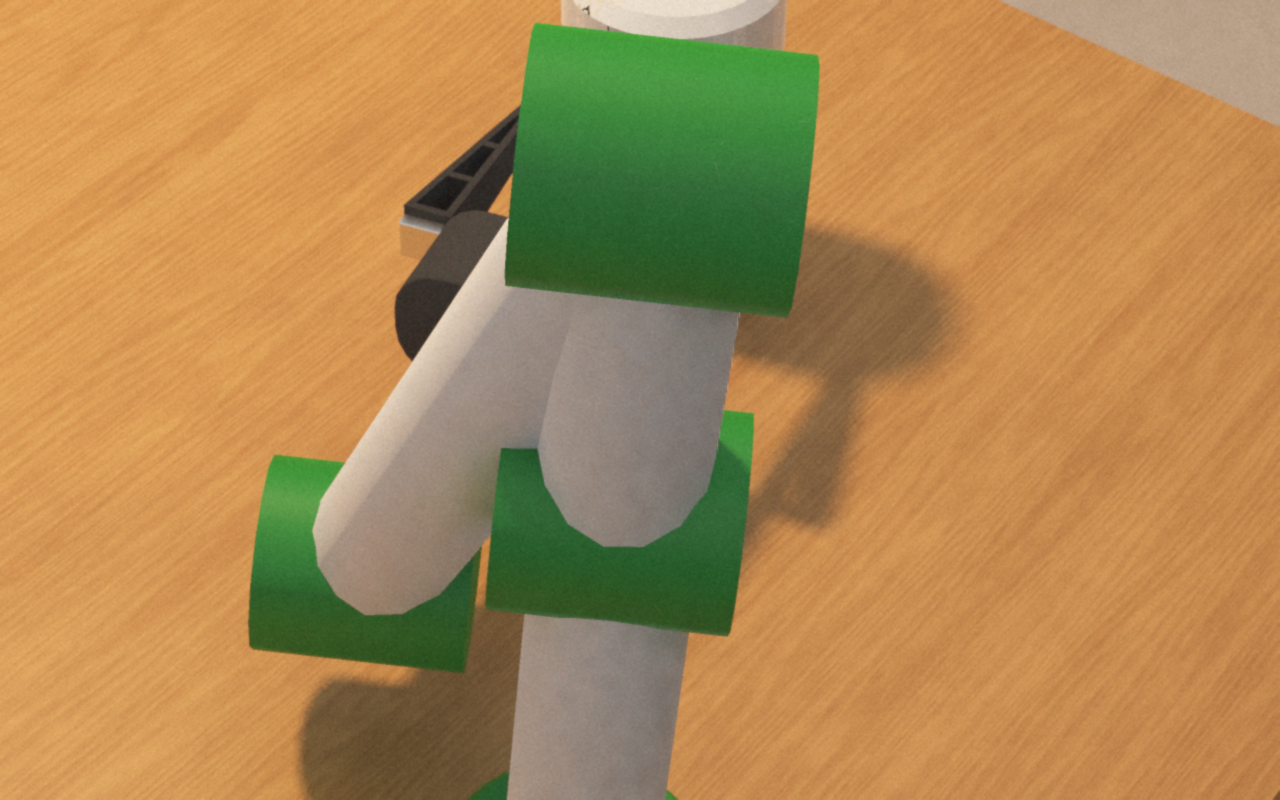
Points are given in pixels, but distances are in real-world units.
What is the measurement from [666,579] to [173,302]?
43.1 centimetres

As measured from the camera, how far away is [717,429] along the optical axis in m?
0.914

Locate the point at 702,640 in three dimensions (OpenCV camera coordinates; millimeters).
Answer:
(23, 89, 1201)

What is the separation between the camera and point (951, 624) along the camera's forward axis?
3.999 ft

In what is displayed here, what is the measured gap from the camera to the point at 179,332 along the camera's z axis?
130.3cm

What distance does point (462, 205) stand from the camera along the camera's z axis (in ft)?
4.076

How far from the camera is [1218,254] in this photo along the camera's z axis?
4.599 feet

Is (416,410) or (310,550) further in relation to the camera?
(310,550)

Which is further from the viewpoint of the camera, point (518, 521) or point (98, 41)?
point (98, 41)

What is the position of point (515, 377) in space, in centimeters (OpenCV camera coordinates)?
(-3.4, -0.6, 90.1)

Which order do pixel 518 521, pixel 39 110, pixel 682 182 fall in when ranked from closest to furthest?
pixel 682 182, pixel 518 521, pixel 39 110

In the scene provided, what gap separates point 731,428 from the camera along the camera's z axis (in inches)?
37.57

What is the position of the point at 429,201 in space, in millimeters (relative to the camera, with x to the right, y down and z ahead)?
(-81, -76, 1250)

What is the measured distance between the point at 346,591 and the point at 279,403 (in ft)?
0.712

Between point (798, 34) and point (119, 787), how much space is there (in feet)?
1.782

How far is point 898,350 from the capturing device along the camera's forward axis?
1.335 meters

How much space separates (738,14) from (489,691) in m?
0.276

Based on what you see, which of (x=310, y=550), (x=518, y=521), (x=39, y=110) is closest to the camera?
(x=518, y=521)

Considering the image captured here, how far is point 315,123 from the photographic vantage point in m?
1.414

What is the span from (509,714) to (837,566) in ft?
0.492

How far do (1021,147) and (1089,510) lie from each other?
9.20 inches

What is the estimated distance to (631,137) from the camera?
79.8cm
